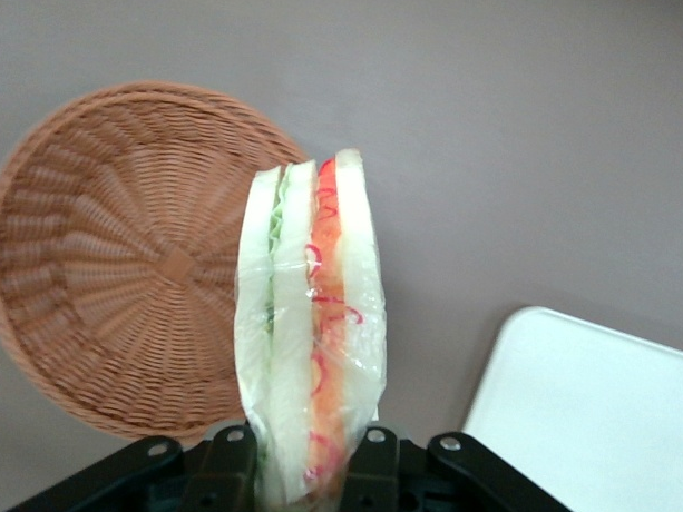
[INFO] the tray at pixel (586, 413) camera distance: 41 centimetres.
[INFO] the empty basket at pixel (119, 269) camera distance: 39 centimetres.
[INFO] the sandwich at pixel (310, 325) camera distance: 12 centimetres.
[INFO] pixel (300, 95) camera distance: 38 centimetres.
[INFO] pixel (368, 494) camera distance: 9 centimetres.
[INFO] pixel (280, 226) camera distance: 14 centimetres.
